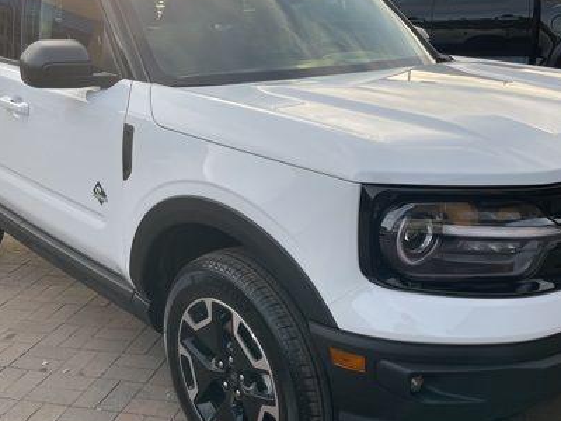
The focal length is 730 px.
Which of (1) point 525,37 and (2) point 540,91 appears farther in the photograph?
(1) point 525,37

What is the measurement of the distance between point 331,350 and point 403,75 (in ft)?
4.58

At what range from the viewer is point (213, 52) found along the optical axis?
2.90 metres

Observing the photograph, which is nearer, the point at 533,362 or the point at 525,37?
the point at 533,362

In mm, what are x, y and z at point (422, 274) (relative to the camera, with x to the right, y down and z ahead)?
(380, 170, 1943)

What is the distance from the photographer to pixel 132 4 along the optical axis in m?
2.90

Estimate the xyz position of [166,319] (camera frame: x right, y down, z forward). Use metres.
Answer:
(-0.42, 0.40, 2.74)

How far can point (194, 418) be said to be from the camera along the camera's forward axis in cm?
275

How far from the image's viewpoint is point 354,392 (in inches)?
80.4

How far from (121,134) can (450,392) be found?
154 cm

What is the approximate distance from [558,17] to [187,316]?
21.7ft

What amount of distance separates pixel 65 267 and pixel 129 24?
1.23 meters

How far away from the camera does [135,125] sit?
2.69m

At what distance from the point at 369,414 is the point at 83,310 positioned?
252 centimetres

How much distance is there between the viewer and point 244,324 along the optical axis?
91.8 inches

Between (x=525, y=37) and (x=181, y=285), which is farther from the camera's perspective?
(x=525, y=37)

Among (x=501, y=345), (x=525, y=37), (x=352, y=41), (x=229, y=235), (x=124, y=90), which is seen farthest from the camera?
(x=525, y=37)

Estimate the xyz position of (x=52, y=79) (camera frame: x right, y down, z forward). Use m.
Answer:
(-0.83, -0.48, 2.70)

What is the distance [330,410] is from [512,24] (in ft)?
21.0

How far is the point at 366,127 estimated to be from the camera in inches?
82.3

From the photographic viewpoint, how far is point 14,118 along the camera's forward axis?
3577 mm

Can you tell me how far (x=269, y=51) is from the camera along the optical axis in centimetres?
301

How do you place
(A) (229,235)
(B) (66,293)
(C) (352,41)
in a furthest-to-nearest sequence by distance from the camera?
(B) (66,293)
(C) (352,41)
(A) (229,235)
